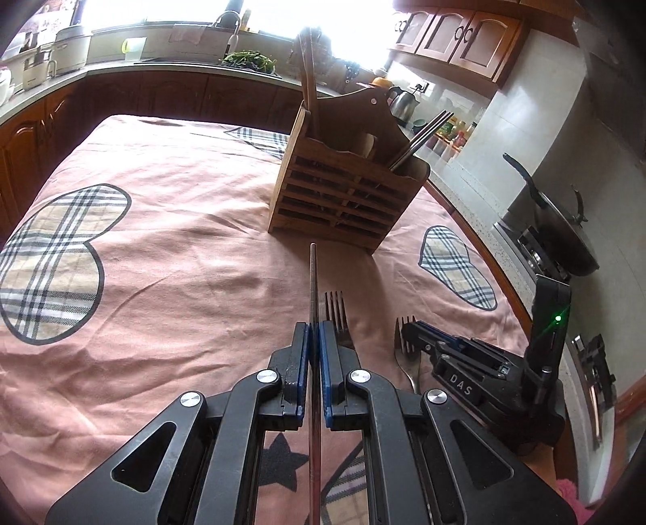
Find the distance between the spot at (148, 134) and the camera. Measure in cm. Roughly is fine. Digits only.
33
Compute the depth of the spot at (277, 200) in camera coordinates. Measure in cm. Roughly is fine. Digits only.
25
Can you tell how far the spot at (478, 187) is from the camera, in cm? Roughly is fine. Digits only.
77
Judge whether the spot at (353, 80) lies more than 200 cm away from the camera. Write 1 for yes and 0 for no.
0
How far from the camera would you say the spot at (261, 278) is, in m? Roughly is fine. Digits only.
0.22
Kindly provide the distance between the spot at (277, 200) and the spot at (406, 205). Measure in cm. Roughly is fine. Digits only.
15
